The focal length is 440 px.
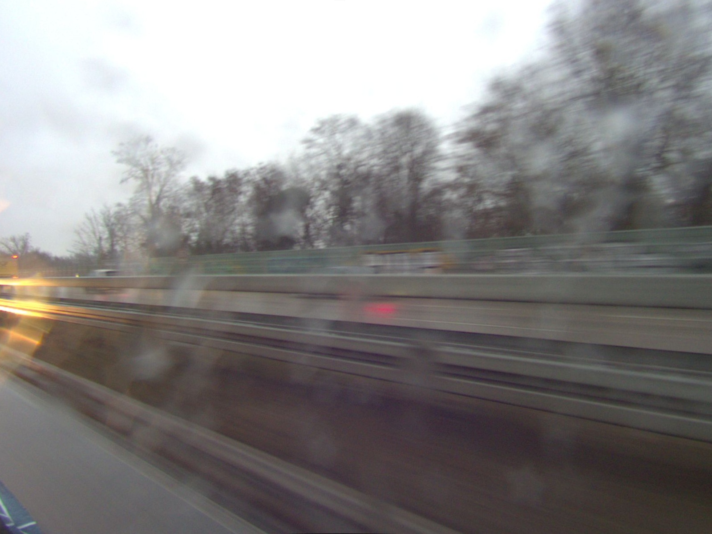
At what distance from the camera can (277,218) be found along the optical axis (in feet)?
110

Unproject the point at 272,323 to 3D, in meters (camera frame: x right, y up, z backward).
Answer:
(-2.11, -1.39, -11.14)

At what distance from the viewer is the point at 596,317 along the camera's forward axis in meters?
2.75

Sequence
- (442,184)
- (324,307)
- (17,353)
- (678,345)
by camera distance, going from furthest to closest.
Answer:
(442,184), (17,353), (324,307), (678,345)

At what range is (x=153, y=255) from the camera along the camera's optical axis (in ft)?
154

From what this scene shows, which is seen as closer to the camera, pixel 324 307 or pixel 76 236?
pixel 324 307

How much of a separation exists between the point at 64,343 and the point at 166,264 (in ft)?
104

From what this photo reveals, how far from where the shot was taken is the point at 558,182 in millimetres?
16451

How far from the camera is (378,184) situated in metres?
26.8

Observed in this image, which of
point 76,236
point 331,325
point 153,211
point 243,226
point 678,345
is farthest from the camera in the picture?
point 76,236

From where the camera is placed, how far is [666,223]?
55.3ft

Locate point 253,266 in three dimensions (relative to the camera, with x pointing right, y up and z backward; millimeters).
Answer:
(-7076, 21, -30492)

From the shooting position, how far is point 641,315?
2.67m

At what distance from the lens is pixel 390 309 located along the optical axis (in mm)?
3646

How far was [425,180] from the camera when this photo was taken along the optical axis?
2345 cm

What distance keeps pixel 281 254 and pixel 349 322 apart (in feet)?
59.1

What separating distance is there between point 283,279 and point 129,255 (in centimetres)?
2990

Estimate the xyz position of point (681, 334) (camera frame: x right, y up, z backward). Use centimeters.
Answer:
(179, -36, -251)

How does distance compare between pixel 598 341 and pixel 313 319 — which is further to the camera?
pixel 313 319

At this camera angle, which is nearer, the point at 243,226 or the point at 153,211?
the point at 243,226

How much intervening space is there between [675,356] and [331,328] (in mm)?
7828

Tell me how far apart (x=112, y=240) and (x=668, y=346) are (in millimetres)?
54660

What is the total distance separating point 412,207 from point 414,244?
345 cm
